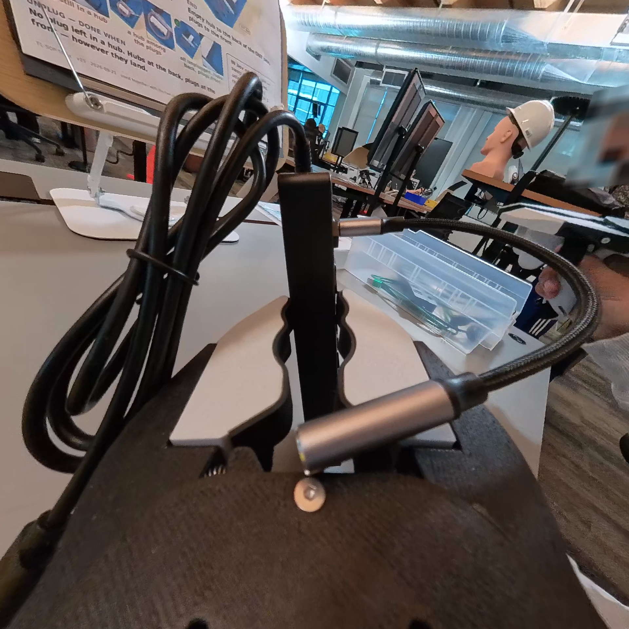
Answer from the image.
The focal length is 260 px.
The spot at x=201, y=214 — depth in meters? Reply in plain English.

About 0.085 m.

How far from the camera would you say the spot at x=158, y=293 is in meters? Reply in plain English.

Roughly 0.080 m.

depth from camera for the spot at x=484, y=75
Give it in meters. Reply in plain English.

4.283 m from the camera.

